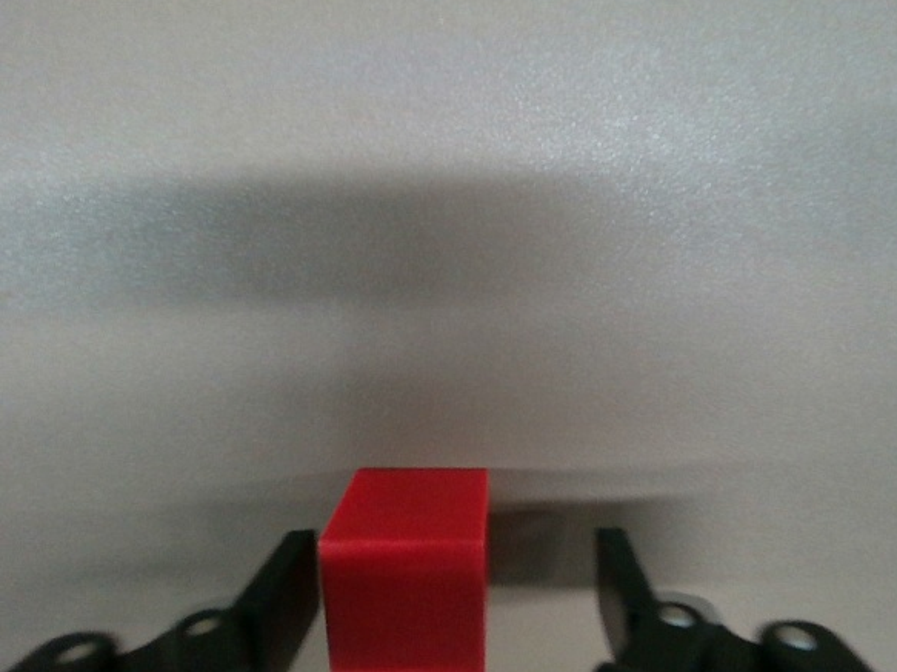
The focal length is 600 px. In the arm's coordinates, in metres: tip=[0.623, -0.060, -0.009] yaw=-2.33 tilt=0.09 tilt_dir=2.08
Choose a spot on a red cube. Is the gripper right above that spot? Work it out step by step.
Red cube: pixel (402, 546)
Where the gripper would land: (457, 549)
Offset right in the image ≈ -0.008 m
Offset up in the image ≈ 0.023 m
Image right, in the arm's axes = (cos(yaw), sin(yaw)) = (cos(-2.33), sin(-2.33)) = (-0.688, -0.725)
Image up, in the arm's axes = (-sin(yaw), cos(yaw)) = (0.725, -0.688)
Move = offset right · image right + offset up · image up = -0.008 · (-0.688, -0.725) + 0.023 · (0.725, -0.688) = (0.022, -0.010) m
New position = tip + move = (0.623, -0.060) + (0.022, -0.010) = (0.645, -0.070) m
Distance to move = √(0.022² + (-0.010)²) = 0.024 m
Lined up (within 0.02 m)? 0.024 ≥ 0.02, so no
